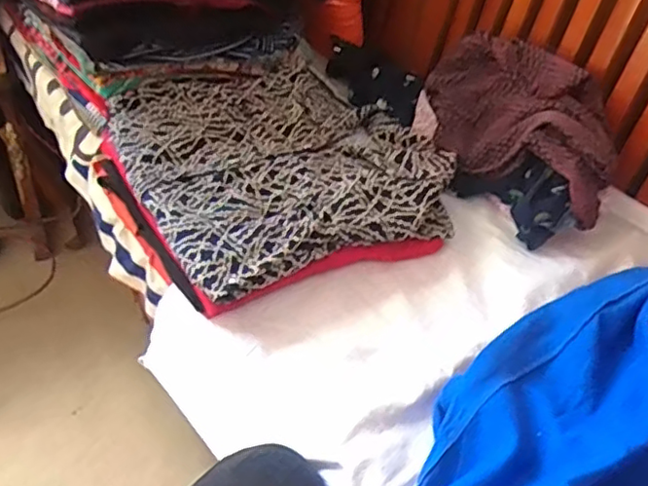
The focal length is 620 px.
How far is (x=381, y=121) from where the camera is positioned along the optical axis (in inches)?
32.08

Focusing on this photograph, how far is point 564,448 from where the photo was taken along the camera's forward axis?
1.543 ft

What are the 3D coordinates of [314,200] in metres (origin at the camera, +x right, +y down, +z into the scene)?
(-0.010, -0.044, 0.642)

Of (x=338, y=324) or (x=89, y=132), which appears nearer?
(x=338, y=324)

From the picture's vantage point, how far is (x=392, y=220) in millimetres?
643

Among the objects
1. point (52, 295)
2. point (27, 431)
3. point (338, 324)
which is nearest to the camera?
point (338, 324)

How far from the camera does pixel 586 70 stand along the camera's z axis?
73.4 centimetres

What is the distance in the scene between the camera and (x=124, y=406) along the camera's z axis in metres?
0.96

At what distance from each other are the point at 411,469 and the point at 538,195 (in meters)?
0.32

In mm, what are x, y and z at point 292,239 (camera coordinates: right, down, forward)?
(-30, -4, 595)

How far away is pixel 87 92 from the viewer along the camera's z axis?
806 mm

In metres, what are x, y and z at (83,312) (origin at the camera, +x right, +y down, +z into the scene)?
(-0.417, 0.120, 1.076)

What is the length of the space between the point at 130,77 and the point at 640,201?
0.62 m

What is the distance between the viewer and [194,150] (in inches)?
27.60

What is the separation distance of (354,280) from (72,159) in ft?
1.42

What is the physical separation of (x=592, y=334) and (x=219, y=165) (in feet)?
1.34

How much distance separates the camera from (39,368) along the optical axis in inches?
39.24

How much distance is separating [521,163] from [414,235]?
15.1cm

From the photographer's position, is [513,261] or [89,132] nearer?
[513,261]

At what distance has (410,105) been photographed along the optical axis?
83.1cm

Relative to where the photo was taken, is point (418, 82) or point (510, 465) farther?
point (418, 82)

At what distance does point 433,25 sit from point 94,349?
739mm

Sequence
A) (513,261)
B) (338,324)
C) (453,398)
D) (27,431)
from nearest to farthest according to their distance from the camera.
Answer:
(453,398), (338,324), (513,261), (27,431)
